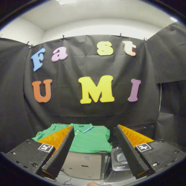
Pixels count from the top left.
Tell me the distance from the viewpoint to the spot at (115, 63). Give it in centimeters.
86.8 centimeters

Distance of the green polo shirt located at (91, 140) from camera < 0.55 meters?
yes

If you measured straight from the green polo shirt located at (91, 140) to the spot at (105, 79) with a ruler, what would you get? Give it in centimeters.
68.0 centimeters

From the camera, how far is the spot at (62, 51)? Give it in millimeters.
847 millimeters

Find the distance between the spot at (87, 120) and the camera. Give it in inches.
35.7 inches

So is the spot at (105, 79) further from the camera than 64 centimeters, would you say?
yes

